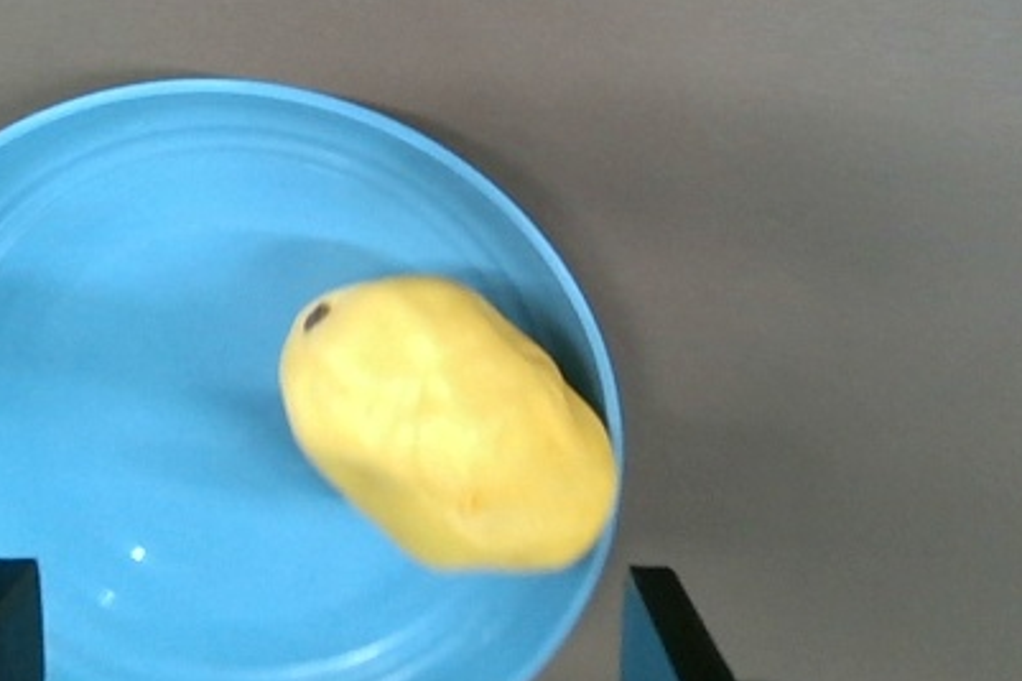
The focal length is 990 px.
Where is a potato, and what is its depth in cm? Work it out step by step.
Position in the image: (449, 422)
Endpoints: (318, 298), (579, 559)
Apparent span = sqrt((579 - 318)**2 + (559 - 298)**2) = 369 px
Physical span ~ 8.6 cm
Distance from the camera = focal length * physical span / apparent span = 990 * 8.6 / 369 = 23.1 cm
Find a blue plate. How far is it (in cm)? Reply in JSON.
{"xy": [21, 376], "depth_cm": 25.7}
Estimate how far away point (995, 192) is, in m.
0.257
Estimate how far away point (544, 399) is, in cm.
22.1
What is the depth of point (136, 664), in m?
0.278
